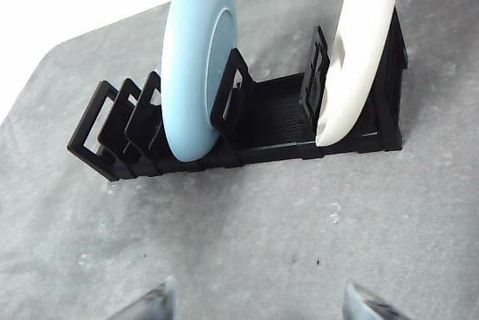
Query: would the gripper's fingertips end up beyond the light blue plate near (201, 33) after going 51 cm forward?
A: No
B: Yes
Result: B
Query: To keep away from the light blue plate near (201, 33), should the gripper head left or head right?
A: left
B: right
Result: B
